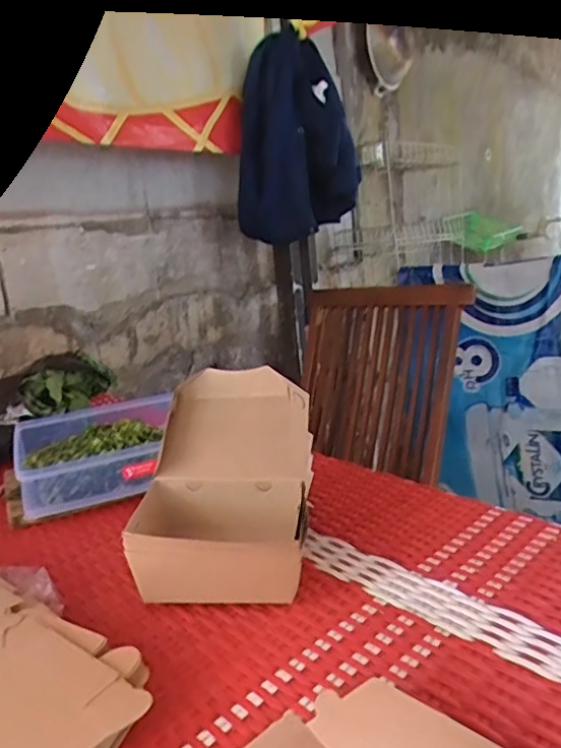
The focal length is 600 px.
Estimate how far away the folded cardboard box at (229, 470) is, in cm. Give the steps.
Edge pixels: (215, 368), (215, 604)
Real span ≈ 20.8 cm
Span in pixels = 604 − 368 = 236 px
Depth = focal length × real span / span in pixels = 600 × 20.8 / 236 = 52.9 cm
